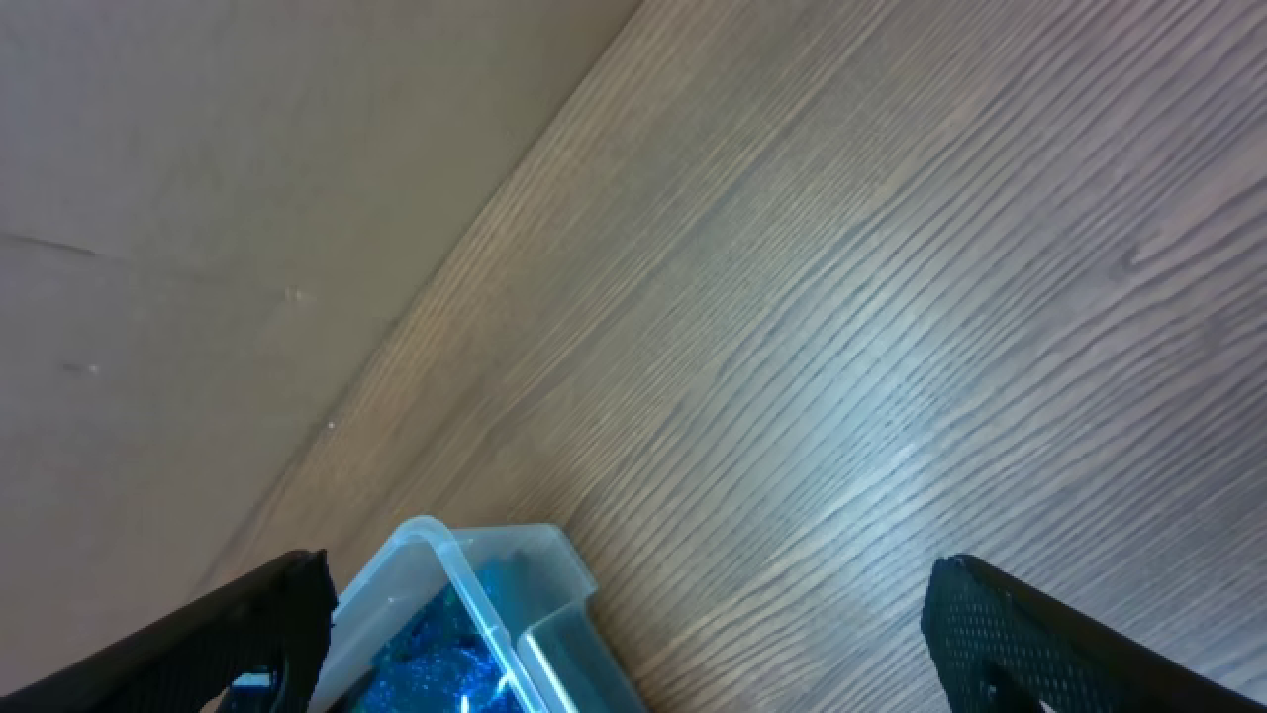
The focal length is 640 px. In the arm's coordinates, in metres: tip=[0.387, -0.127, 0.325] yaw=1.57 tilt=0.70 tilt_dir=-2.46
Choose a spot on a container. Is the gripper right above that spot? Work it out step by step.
Container: pixel (565, 676)
Where the gripper would land: (889, 459)
Offset right in the picture ≈ -0.179 m
Offset up in the picture ≈ -0.132 m
Picture right, in the arm's axes = (cos(yaw), sin(yaw)) = (cos(1.57), sin(1.57)) = (0.001, 1.000)
Picture up, in the arm's axes = (-sin(yaw), cos(yaw)) = (-1.000, 0.001)
Move = offset right × picture right + offset up × picture up = -0.179 × (0.001, 1.000) + (-0.132) × (-1.000, 0.001) = (0.132, -0.179) m
Target = tip + move = (0.387, -0.127) + (0.132, -0.179) = (0.519, -0.306) m
Distance to move = √(0.132² + (-0.179)²) = 0.222 m
Lined up (within 0.02 m)? 0.222 ≥ 0.02, so no
